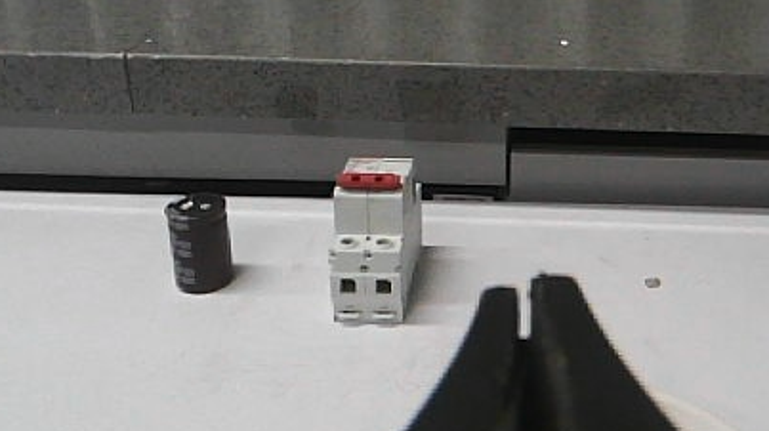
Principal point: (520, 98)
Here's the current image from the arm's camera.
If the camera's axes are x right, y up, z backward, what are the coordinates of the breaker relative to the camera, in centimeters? (-7.2, -5.3, -46.7)
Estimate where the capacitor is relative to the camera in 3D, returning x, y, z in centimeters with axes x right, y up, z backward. (-16.5, -6.5, -48.3)
